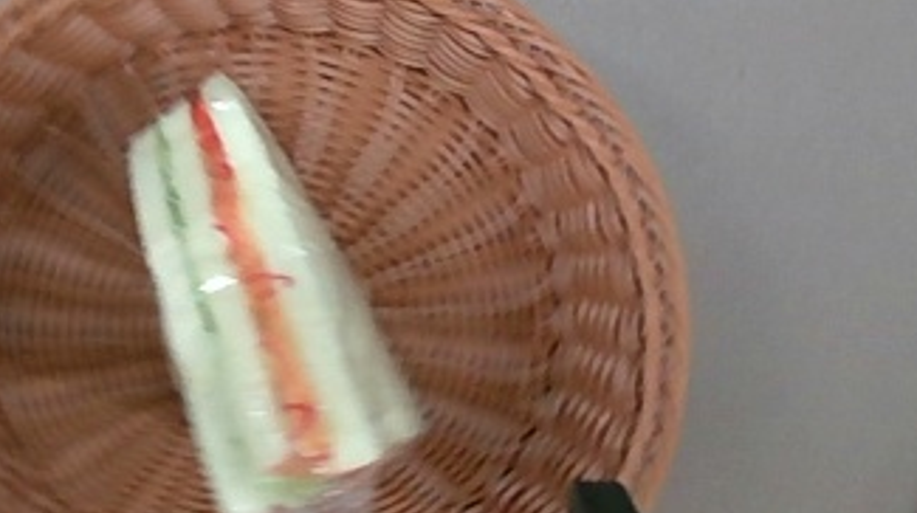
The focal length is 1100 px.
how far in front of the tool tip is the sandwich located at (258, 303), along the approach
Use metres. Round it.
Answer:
Roughly 0.16 m ahead of the tips.
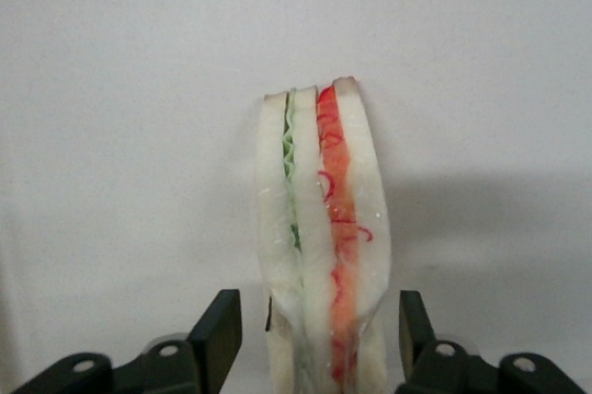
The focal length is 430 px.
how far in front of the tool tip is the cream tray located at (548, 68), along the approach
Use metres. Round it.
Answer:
Roughly 0.07 m ahead of the tips.
